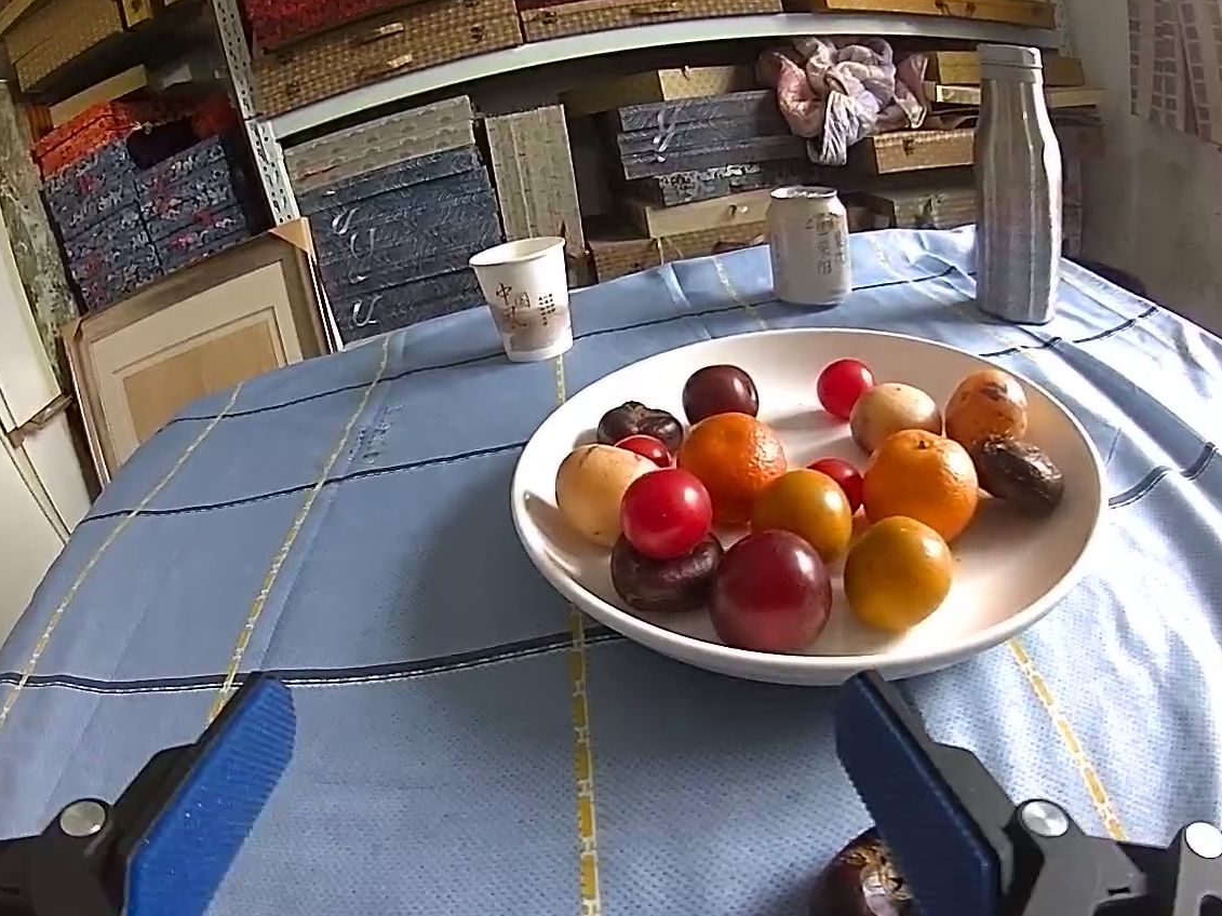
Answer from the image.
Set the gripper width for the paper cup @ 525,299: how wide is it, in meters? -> 0.06 meters.
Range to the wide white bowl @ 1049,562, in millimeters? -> 195 millimeters.
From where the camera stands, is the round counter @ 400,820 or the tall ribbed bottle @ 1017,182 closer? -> The round counter.
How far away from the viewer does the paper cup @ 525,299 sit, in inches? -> 19 inches.
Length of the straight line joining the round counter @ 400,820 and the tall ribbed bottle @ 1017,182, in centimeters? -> 53 centimeters.
